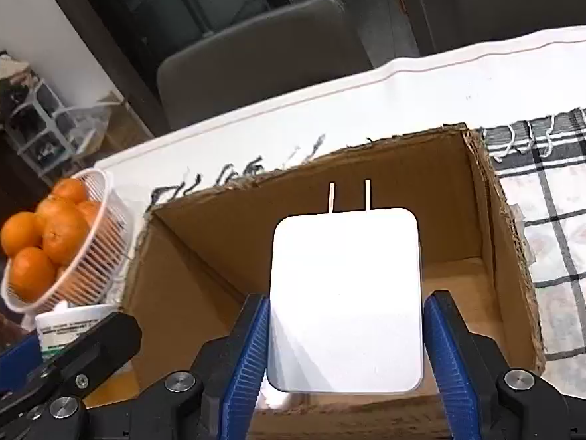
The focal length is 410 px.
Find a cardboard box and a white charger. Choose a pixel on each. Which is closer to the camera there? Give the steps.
Cardboard box: at (202, 256), depth ≈ 31.8 cm
White charger: at (346, 274), depth ≈ 11.4 cm
Compare the depths: 11.4 < 31.8
Closer to the camera: white charger
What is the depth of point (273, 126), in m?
0.577
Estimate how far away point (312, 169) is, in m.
0.250
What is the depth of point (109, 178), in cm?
51.8
